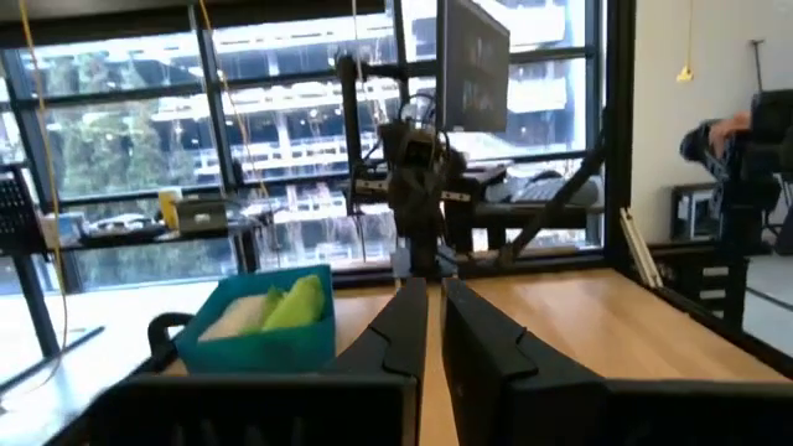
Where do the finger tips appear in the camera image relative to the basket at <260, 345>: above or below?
above
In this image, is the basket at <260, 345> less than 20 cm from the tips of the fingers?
no
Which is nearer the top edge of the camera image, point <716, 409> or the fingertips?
the fingertips
